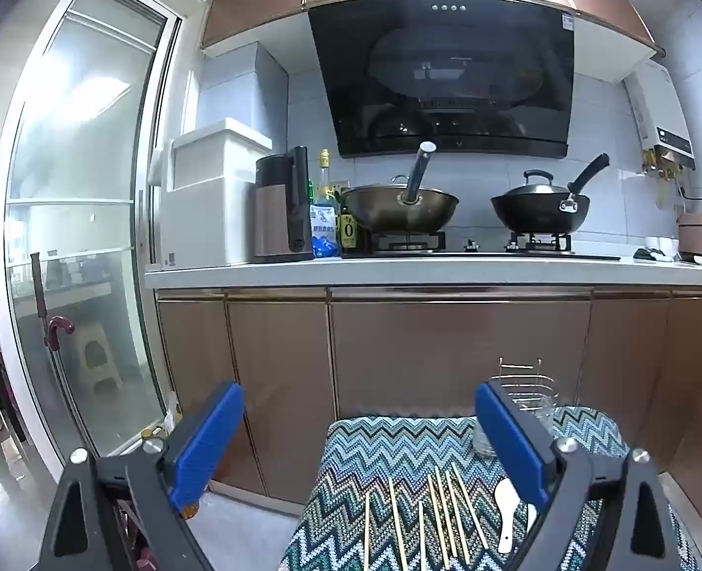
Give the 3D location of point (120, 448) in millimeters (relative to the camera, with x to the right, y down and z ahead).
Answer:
(-805, 550, 695)

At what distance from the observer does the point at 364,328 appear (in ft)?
1.994

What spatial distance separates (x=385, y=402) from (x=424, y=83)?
86.8 centimetres

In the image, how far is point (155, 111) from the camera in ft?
2.721

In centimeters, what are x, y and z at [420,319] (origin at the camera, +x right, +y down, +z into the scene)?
(13.7, 6.6, 57.8)

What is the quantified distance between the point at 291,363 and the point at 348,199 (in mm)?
450

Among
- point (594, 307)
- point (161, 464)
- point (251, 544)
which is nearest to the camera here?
point (161, 464)

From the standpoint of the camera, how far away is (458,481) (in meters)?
0.394

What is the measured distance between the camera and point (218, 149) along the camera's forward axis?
644 millimetres

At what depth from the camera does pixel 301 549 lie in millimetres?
278

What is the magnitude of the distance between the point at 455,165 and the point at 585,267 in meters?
0.709

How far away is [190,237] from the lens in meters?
0.680

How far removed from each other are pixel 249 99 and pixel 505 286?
975mm

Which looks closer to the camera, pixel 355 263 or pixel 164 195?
pixel 355 263

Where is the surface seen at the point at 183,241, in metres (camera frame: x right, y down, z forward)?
(-0.435, -0.117, 0.689)

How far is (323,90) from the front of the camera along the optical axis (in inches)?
43.63

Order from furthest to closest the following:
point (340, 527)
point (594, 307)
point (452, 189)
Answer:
point (452, 189) > point (594, 307) > point (340, 527)

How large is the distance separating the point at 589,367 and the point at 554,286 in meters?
0.225

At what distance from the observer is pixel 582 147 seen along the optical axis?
88.9cm

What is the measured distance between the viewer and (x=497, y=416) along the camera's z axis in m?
0.090

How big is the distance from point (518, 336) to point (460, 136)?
77.6 cm

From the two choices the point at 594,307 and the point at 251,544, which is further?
the point at 251,544

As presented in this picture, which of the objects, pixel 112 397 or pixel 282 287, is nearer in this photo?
pixel 282 287
